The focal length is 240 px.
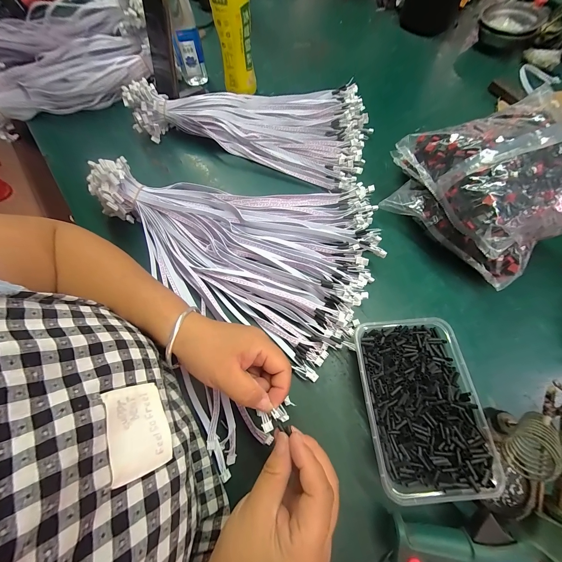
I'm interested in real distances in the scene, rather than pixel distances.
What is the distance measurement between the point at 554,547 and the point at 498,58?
856 mm

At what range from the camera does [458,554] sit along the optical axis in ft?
0.67

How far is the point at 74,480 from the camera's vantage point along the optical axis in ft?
0.44

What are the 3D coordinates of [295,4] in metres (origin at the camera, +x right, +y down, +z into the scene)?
(0.044, -0.818, 0.724)

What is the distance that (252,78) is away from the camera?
49.6 cm

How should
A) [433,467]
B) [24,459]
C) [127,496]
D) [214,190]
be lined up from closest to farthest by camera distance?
[24,459]
[127,496]
[433,467]
[214,190]

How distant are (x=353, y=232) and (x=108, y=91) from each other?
1.941ft

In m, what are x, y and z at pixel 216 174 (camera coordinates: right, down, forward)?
(-0.120, -0.198, 0.452)

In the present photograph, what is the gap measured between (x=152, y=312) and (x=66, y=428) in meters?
0.10

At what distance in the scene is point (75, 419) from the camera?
0.15 metres

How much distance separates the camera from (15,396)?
0.14m

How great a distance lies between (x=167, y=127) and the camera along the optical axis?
1.567 feet

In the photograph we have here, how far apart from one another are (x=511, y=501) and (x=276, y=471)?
251mm

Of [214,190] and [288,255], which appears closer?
[288,255]

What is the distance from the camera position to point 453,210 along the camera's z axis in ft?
1.00

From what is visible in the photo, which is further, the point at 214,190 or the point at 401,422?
the point at 214,190

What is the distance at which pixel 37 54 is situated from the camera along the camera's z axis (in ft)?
1.72

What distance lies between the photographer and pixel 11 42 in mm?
524

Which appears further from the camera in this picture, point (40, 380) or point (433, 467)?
point (433, 467)

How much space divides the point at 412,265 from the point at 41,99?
0.77 metres

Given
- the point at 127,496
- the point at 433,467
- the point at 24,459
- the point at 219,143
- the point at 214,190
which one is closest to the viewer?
the point at 24,459

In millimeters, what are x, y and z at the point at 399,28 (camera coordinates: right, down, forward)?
(304, -646, 626)

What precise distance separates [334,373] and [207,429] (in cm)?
15.6
